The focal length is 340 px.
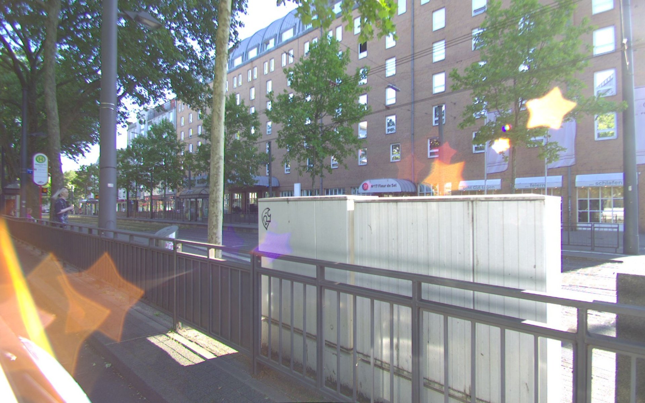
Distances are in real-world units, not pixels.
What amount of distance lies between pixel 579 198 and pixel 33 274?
28585 millimetres

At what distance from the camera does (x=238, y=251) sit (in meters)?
12.9

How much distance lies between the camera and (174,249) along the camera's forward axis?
5.69 meters

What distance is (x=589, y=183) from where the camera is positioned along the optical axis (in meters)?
22.0

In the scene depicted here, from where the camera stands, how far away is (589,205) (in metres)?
22.4

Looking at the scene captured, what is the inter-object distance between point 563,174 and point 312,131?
17.6 m

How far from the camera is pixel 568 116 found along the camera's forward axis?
43.1 feet

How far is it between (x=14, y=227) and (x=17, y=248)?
341 cm

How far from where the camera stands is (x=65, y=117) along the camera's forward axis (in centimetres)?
2229

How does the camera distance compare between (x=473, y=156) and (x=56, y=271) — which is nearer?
(x=56, y=271)

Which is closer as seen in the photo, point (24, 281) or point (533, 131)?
point (24, 281)

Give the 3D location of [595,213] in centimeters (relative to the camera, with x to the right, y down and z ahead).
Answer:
(2234, 101, 2691)

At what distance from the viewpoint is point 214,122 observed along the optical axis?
4216mm

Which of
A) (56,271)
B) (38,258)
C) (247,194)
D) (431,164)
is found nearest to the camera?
(56,271)

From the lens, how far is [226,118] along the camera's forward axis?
4402mm

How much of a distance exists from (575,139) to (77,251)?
2321cm

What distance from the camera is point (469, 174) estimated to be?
27507 millimetres

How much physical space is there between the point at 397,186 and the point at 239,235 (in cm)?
1469

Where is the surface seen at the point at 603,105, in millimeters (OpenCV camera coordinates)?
(9700, -3133, 11356)

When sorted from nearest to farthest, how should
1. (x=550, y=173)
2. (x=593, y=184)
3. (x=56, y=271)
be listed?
1. (x=56, y=271)
2. (x=593, y=184)
3. (x=550, y=173)

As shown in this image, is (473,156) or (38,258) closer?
(38,258)

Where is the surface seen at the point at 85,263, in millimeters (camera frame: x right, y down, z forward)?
(-4289, 1134, 6183)

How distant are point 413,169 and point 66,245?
27745mm
